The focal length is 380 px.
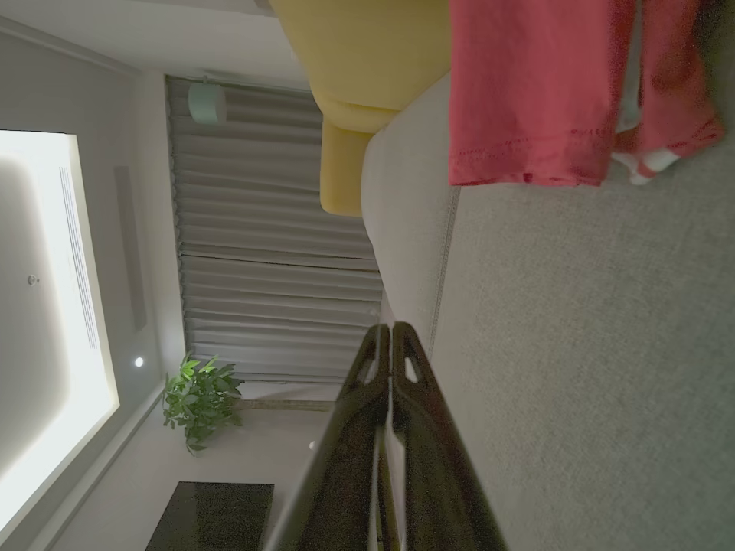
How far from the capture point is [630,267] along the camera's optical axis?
0.143m

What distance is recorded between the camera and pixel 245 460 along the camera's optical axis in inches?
121.57

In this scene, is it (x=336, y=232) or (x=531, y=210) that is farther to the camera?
(x=336, y=232)

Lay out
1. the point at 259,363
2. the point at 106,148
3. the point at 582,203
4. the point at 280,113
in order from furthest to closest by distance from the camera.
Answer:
the point at 259,363
the point at 280,113
the point at 106,148
the point at 582,203

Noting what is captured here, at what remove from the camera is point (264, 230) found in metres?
3.745

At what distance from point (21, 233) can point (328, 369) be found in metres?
2.814

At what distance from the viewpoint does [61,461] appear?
2.632 m

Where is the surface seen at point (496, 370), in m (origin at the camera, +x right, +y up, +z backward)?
(0.085, -0.063, -0.242)

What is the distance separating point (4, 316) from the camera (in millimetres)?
2313

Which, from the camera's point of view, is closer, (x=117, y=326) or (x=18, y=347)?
(x=18, y=347)

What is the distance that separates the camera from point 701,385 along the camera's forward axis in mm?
111

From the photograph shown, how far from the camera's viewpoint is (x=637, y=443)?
131 millimetres

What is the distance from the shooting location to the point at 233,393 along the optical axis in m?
3.443

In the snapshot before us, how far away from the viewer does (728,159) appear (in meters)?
0.111

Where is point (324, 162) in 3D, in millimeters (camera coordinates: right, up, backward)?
(-305, 800, -2786)

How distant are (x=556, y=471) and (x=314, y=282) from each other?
379.6 cm

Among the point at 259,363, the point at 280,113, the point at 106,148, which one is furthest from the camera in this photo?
the point at 259,363

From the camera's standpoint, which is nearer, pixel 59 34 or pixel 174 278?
pixel 59 34

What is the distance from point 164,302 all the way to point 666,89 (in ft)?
14.126

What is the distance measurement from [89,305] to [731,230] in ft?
11.899

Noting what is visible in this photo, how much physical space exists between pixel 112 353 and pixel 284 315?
1524 mm

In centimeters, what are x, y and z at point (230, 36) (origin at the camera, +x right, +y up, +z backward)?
(-66.4, 115.8, -193.7)

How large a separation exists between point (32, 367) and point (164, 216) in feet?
5.364
